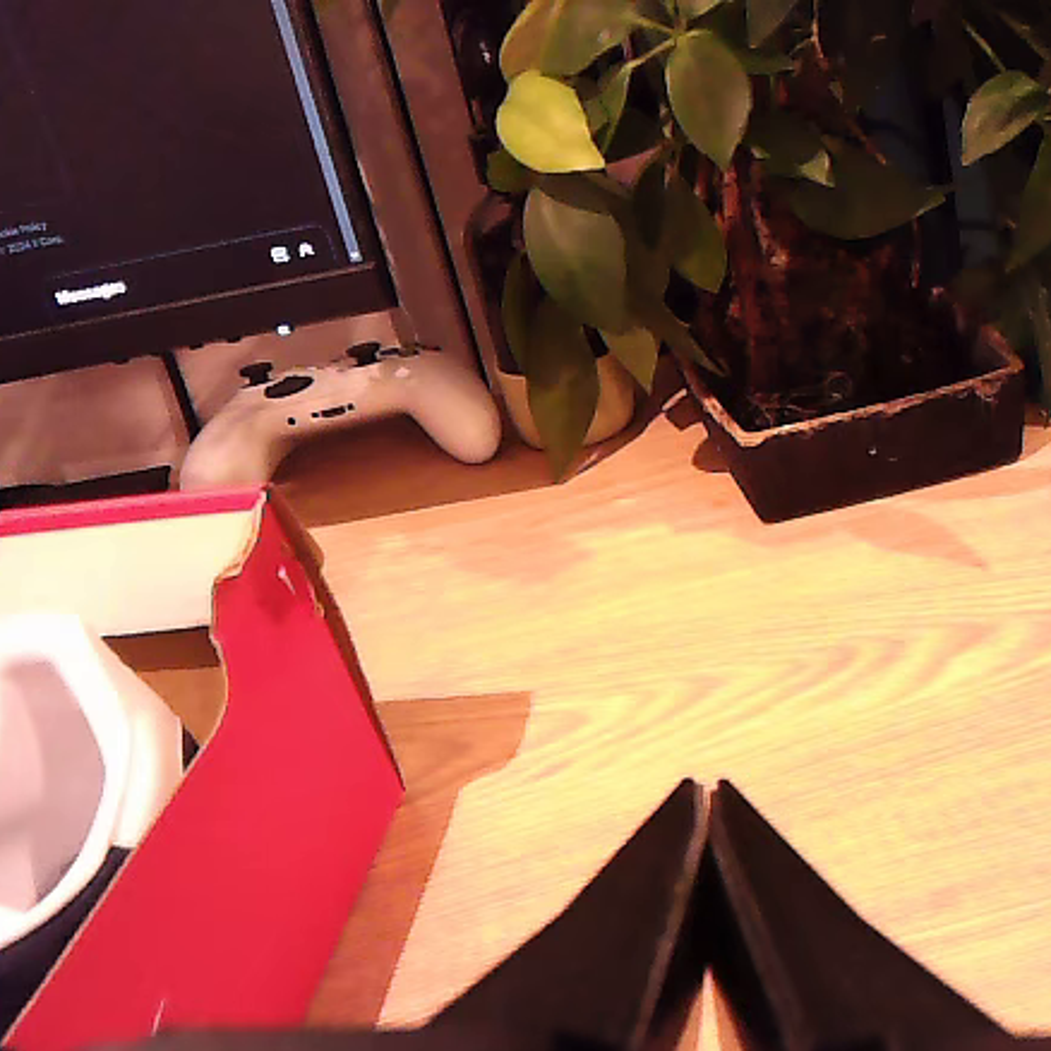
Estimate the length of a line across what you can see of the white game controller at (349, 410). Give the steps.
Actual size ~ 13.8 cm
Endpoints: (208, 426), (487, 396)
Apparent size = sqrt((487 - 208)**2 + (426 - 396)**2) = 281 px
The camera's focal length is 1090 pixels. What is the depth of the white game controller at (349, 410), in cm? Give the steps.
Depth = focal length * actual size / apparent size = 1090 * 13.8 / 281 = 53.5 cm
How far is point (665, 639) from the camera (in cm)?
39.4
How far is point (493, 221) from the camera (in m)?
0.510
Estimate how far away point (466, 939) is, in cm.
29.3
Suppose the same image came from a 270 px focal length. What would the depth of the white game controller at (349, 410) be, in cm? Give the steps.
Depth = focal length * actual size / apparent size = 270 * 13.8 / 281 = 13.3 cm
